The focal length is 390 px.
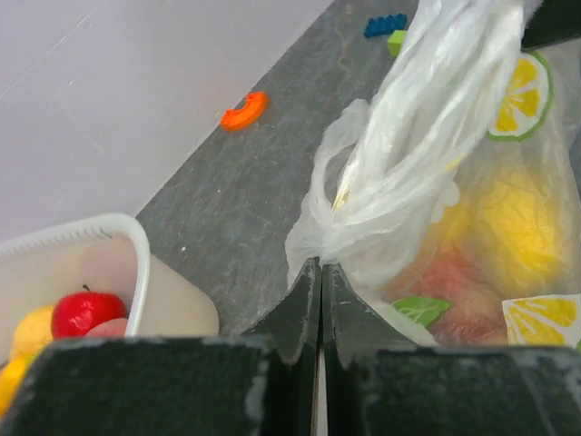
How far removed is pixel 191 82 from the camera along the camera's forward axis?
63.8 cm

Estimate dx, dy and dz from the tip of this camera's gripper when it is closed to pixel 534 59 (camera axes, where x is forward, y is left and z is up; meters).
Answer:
(0.066, -0.129, 0.111)

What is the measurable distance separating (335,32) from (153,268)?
516 mm

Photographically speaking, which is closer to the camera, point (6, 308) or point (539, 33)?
point (539, 33)

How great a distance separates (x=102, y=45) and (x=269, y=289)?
397mm

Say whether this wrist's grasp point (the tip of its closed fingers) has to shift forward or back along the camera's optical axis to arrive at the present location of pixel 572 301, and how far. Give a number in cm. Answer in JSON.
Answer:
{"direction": "forward", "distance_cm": 6.6}

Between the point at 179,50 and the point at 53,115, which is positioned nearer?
the point at 53,115

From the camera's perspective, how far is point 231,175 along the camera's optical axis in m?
0.600

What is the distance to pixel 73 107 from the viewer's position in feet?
1.832

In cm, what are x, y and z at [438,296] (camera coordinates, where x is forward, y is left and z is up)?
(30.5, -11.8, -6.3)

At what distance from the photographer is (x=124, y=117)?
60.2cm

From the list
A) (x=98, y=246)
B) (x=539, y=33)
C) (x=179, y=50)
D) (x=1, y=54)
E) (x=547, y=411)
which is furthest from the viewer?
(x=179, y=50)

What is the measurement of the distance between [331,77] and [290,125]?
0.104 metres

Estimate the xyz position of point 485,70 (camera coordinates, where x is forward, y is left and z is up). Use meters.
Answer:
(0.147, -0.076, 0.058)

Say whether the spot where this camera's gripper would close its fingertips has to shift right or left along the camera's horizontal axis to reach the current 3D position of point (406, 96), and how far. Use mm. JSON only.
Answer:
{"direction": "right", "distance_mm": 31}

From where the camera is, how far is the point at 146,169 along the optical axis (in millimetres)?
651

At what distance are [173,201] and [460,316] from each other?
18.70 inches

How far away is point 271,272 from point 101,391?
0.436 meters

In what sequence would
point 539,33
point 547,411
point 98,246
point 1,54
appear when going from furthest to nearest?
point 1,54, point 98,246, point 539,33, point 547,411

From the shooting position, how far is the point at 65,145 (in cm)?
57.1

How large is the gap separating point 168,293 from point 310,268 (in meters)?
0.280

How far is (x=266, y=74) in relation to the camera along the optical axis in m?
0.704

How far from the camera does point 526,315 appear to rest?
0.718 feet

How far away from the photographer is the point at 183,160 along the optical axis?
681 millimetres

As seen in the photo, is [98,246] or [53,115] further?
[53,115]

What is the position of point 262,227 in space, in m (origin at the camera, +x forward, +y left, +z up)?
(0.510, 0.034, -0.012)

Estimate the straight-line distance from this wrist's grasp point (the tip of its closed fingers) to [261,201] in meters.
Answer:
0.395
